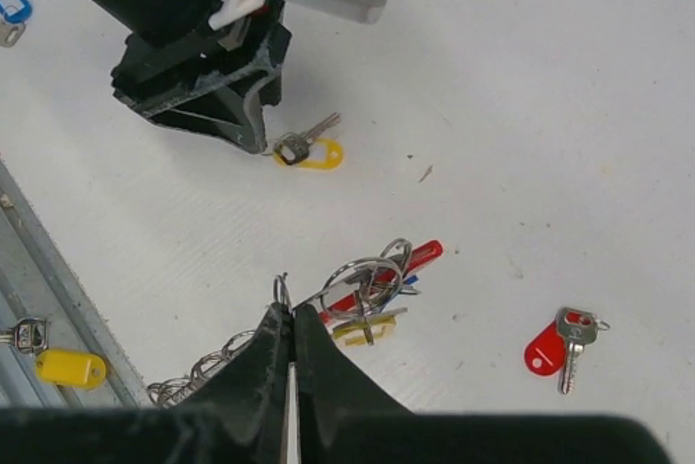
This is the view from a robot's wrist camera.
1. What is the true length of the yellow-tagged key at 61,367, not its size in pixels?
1.9 inches.
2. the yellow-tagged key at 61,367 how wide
0.8 inches.
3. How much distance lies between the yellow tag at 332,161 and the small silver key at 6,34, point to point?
10.8 inches.
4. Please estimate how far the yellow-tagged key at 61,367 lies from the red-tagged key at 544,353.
12.1 inches.
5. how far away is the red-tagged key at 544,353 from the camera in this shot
13.1 inches.
